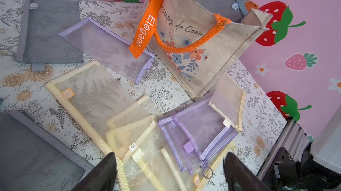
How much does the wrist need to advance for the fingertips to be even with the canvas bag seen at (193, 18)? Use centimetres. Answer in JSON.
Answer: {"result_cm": 24.1}
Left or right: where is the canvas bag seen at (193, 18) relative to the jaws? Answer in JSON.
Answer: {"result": "right"}
